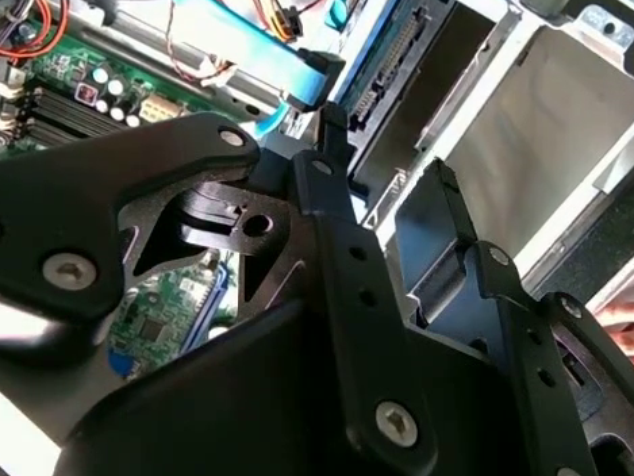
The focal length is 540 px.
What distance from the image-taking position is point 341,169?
11.8 cm

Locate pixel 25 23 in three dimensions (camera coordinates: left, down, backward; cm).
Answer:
(15.2, -11.2, -27.7)

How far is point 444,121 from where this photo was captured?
158mm

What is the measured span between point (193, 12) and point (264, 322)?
0.077 meters

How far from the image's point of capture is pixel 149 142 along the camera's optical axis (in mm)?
95

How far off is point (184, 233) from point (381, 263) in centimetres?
3.9

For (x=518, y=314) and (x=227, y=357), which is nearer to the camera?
(x=227, y=357)

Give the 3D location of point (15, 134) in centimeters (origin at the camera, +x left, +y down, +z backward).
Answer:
(16.8, -5.8, -30.1)

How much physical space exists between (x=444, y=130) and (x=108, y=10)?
21.5cm

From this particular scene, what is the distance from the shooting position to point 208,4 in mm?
118

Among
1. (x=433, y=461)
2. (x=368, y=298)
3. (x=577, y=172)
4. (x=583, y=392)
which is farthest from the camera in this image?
(x=577, y=172)

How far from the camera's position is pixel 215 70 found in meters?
0.286

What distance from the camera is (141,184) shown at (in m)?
0.086

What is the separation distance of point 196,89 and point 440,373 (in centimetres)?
25.7

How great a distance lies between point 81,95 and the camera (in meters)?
0.294

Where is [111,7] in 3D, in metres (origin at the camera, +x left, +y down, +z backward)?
(0.111, -0.124, -0.284)

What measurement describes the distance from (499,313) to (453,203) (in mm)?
43

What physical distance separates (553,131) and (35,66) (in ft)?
0.883

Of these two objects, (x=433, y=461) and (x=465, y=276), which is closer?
(x=433, y=461)

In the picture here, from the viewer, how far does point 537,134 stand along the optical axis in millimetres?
227

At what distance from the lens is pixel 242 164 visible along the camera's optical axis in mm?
105

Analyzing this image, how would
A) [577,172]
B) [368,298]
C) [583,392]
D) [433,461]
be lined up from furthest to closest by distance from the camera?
[577,172], [583,392], [368,298], [433,461]

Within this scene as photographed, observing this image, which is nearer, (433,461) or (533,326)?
(433,461)
